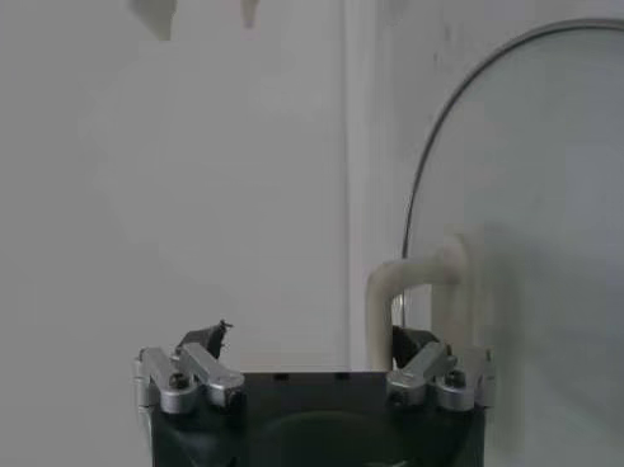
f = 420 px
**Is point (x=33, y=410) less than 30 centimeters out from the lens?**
no

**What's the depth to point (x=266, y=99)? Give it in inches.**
21.6 inches

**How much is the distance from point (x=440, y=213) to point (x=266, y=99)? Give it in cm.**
33.3 centimeters

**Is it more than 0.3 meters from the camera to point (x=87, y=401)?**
yes

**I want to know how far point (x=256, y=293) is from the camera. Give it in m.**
0.572 meters

